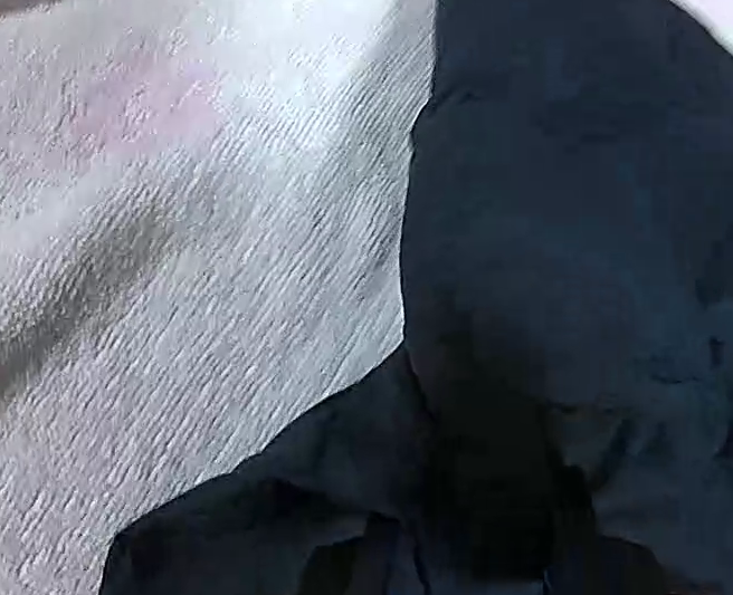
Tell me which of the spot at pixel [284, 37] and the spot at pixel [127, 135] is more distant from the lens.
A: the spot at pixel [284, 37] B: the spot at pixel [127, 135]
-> A: the spot at pixel [284, 37]
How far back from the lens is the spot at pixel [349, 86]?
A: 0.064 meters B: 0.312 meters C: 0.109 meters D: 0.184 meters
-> D: 0.184 meters
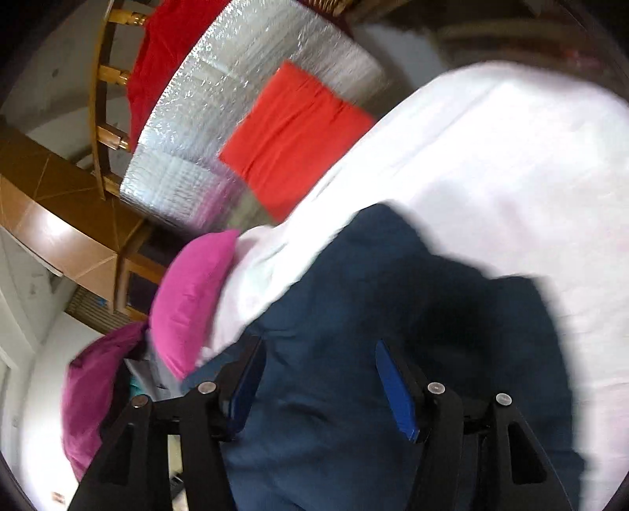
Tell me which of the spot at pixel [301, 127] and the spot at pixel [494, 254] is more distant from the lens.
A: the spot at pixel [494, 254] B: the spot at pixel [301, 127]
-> B: the spot at pixel [301, 127]
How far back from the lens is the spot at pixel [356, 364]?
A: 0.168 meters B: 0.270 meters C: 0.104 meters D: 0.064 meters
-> A: 0.168 meters
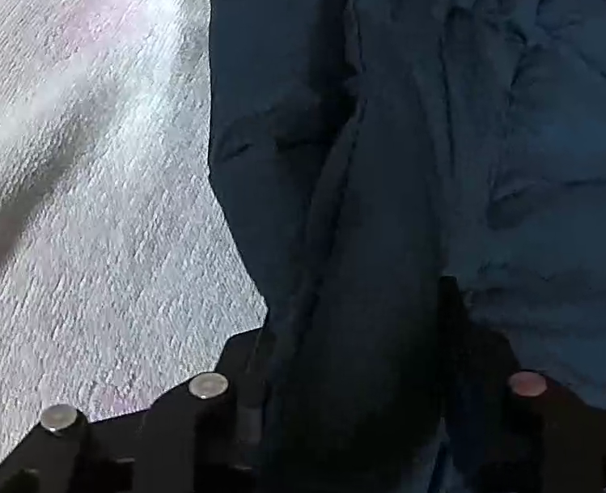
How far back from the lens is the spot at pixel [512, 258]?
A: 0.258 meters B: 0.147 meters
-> B: 0.147 meters
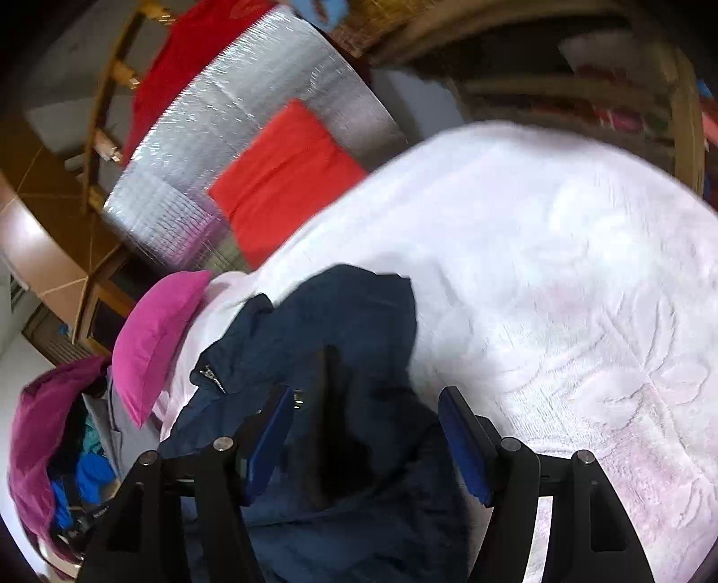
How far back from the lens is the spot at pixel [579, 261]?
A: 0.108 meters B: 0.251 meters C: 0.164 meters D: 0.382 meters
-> C: 0.164 meters
